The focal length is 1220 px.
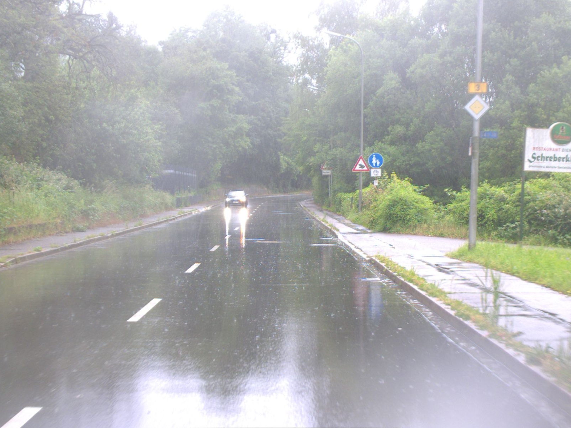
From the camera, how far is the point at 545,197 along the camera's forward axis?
40211 mm

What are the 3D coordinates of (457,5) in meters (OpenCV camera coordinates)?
(10.34, -12.46, 73.39)

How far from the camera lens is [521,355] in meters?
10.9

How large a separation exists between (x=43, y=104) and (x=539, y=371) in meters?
34.5

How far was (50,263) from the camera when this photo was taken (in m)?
29.2

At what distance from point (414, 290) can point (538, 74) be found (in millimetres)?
49107

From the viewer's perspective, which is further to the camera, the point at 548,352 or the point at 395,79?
the point at 395,79

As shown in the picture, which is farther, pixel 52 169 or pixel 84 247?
pixel 52 169

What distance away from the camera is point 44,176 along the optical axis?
44470mm

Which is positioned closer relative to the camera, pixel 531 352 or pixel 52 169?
pixel 531 352

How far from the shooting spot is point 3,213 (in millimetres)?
30897

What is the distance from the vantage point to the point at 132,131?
57422 millimetres

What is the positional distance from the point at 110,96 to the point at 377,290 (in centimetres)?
1695

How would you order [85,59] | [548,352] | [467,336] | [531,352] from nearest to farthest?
[548,352]
[531,352]
[467,336]
[85,59]

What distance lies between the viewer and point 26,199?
121ft

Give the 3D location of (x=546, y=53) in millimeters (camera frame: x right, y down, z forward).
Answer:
(14130, -8625, 66168)

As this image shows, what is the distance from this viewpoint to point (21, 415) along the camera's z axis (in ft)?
27.1

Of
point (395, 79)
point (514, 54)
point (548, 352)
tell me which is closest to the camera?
point (548, 352)

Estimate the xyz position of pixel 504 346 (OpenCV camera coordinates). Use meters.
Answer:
(2.08, 1.25, 11.56)

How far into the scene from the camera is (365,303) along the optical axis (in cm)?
5620

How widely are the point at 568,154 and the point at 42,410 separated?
2189cm

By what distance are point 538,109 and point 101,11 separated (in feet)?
84.5

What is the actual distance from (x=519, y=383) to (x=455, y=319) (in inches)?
181
